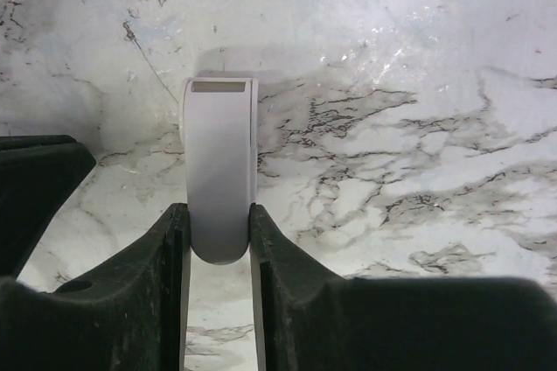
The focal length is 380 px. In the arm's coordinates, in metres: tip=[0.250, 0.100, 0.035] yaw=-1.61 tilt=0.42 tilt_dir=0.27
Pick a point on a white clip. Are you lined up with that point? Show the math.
White clip: at (219, 104)
Where the gripper would land: (220, 210)
Gap right in the picture ≈ 0.002 m
Gap up in the picture ≈ 0.045 m
Picture right, in the arm's axes = (cos(yaw), sin(yaw)) = (cos(-1.61), sin(-1.61)) = (-0.039, -0.999)
Picture up, in the arm's axes = (-sin(yaw), cos(yaw)) = (0.999, -0.039)
Move = gap right * picture right + gap up * picture up = 0.002 * (-0.039, -0.999) + 0.045 * (0.999, -0.039) = (0.045, -0.004) m
New position = tip + move = (0.250, 0.100) + (0.045, -0.004) = (0.295, 0.096) m
Length of the move = sqrt(0.045^2 + (-0.004)^2) = 0.045 m
Lined up (within 0.02 m)? 0.045 >= 0.02, so no
